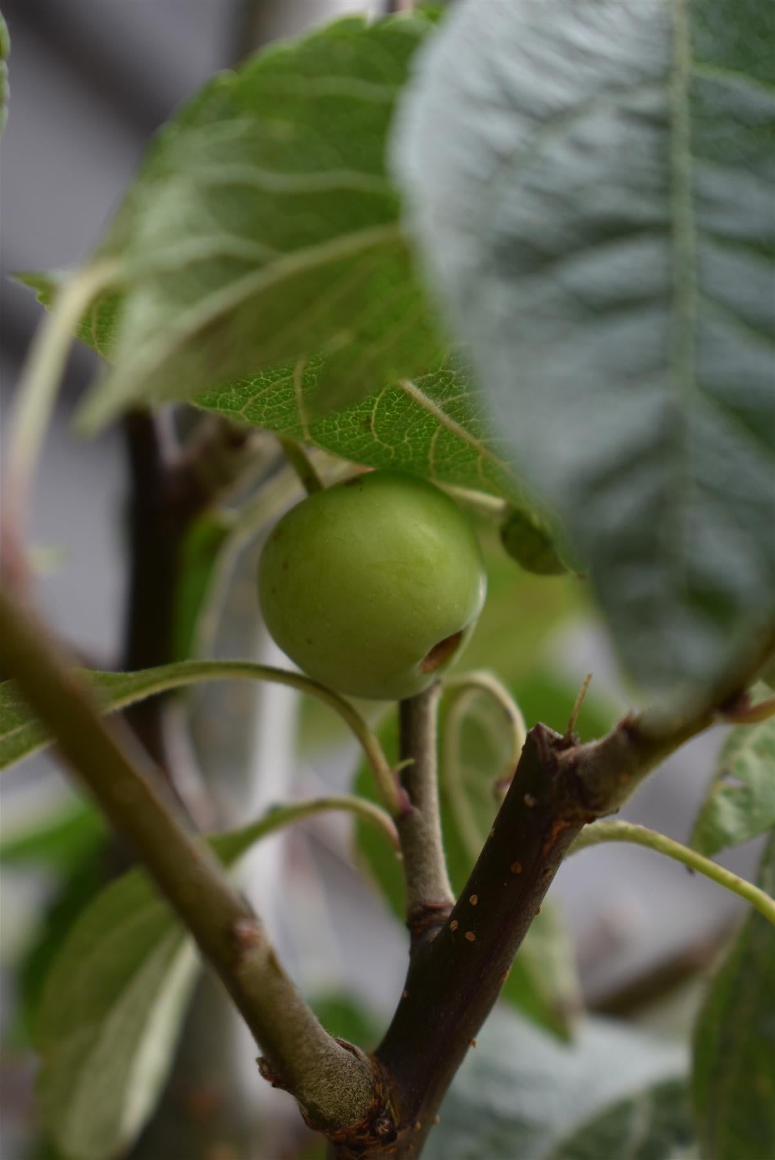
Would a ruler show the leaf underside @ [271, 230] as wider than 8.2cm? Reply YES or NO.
NO

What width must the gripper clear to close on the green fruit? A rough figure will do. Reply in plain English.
Roughly 3cm.

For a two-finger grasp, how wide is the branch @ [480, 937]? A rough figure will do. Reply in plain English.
1cm or so.

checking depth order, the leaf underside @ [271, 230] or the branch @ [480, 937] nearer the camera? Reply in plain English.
The closer one is the leaf underside.

